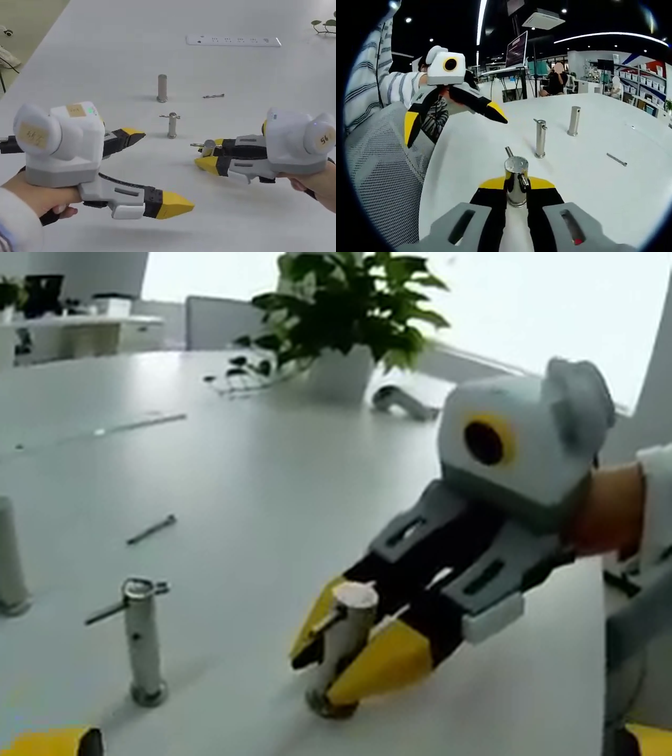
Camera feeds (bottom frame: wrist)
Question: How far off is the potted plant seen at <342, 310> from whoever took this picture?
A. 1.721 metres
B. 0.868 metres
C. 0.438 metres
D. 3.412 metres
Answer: B

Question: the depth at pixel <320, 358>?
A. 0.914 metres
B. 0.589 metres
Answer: A

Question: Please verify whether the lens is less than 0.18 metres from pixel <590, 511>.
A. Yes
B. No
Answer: B

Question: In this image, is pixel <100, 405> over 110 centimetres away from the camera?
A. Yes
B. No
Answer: B

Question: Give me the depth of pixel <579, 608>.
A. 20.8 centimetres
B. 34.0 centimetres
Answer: B

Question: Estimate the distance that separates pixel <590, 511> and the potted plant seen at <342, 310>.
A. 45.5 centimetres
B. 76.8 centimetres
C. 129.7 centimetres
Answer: B

